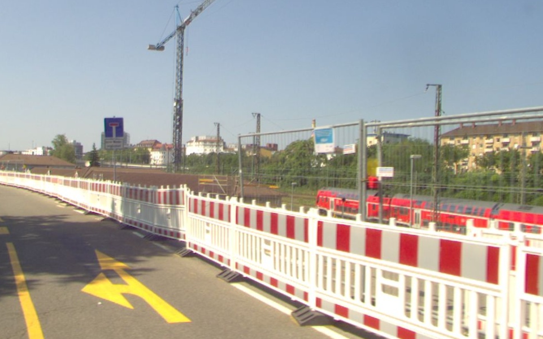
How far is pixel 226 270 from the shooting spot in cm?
843

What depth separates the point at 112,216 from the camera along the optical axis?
15.0 m

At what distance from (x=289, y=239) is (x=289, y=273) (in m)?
2.36

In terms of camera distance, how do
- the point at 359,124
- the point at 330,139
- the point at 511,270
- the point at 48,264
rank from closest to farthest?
the point at 511,270 → the point at 359,124 → the point at 330,139 → the point at 48,264

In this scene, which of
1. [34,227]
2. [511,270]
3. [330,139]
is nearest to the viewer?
[511,270]

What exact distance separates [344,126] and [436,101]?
5298 cm

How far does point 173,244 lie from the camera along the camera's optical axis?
36.2 feet

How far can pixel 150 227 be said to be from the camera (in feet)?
39.0

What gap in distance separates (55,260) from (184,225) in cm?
234

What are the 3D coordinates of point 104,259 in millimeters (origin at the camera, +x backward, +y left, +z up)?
(-8959, 2777, -1455)

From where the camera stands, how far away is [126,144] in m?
16.7

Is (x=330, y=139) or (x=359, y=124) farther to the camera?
(x=330, y=139)

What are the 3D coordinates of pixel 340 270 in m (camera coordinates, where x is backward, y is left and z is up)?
(-8.79, -1.02, -1.49)

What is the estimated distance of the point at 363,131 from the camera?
627cm

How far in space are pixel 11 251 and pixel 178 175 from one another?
221 feet

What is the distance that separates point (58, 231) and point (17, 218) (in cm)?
372

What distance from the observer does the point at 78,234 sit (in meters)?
12.0

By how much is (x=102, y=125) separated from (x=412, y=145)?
12.6 meters

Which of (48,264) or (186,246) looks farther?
(186,246)

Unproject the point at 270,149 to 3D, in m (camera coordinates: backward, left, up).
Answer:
(-8.28, 0.03, 0.28)

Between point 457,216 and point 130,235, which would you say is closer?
point 130,235

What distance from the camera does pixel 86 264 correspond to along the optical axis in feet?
27.6

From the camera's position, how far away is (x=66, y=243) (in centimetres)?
1047
